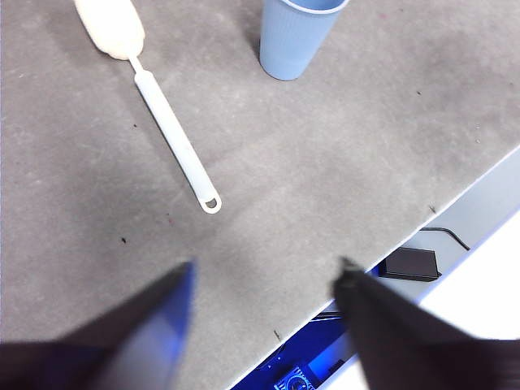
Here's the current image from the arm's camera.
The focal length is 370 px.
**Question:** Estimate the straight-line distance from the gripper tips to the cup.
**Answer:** Around 28.0 cm.

